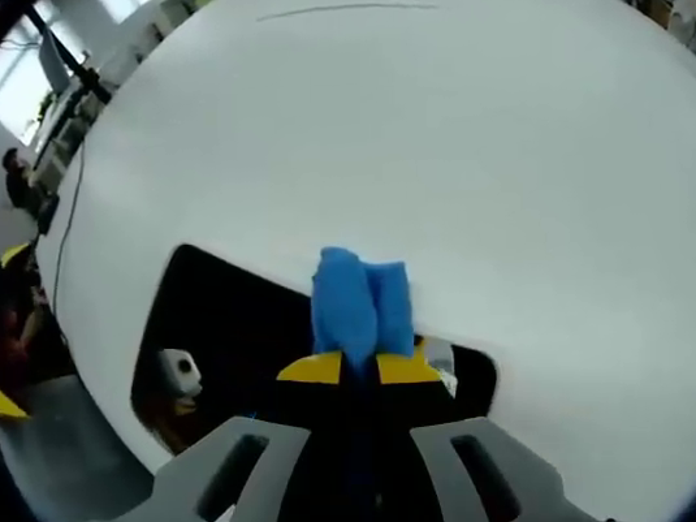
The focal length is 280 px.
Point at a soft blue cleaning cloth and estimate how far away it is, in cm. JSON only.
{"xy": [361, 305], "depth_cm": 10.8}
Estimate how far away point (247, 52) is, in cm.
29.3
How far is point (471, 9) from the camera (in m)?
0.24
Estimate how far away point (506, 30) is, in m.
0.21
